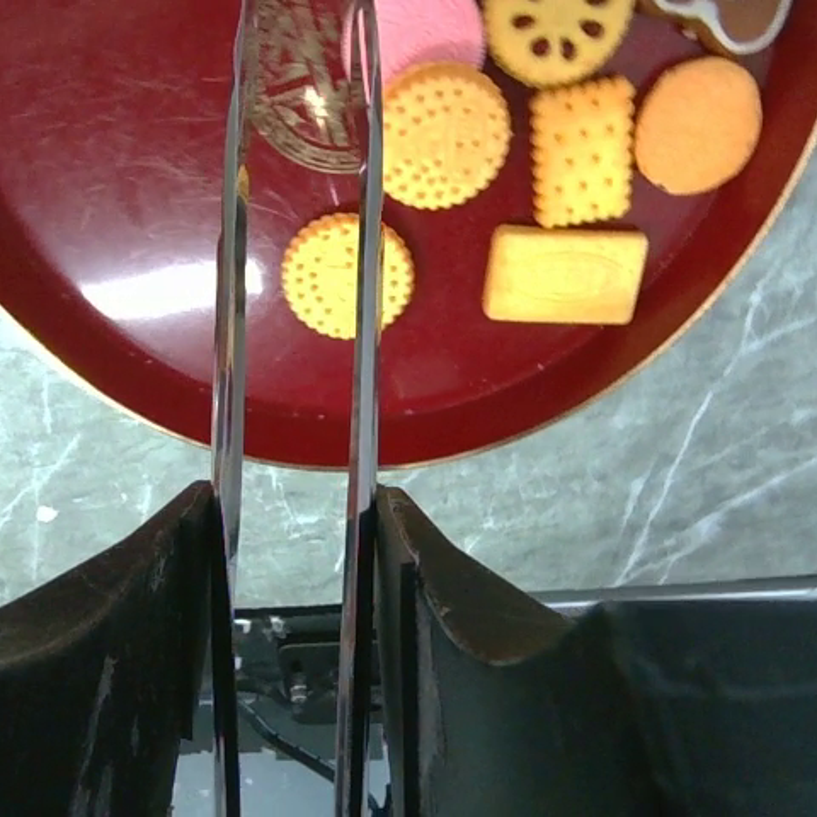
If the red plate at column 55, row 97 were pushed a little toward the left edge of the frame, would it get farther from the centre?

Yes

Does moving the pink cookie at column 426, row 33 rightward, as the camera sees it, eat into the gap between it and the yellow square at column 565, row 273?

Yes

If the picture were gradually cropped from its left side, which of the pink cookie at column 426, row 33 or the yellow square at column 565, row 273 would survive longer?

The yellow square

